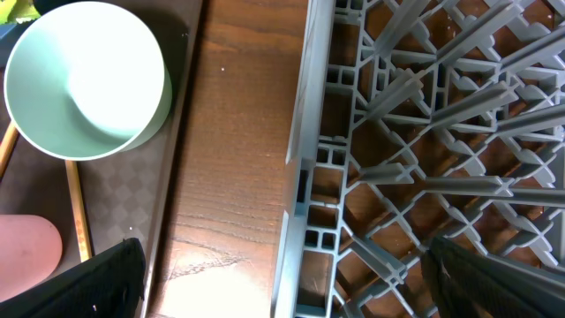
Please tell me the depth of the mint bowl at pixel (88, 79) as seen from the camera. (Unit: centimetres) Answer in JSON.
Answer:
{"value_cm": 25}
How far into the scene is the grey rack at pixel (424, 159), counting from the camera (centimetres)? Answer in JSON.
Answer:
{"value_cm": 25}
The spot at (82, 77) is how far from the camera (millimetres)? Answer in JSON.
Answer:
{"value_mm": 252}
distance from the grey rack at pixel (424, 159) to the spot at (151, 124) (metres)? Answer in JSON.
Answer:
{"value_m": 0.23}
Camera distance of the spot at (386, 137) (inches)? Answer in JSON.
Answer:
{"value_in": 10}
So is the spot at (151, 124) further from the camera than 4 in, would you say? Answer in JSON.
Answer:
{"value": true}
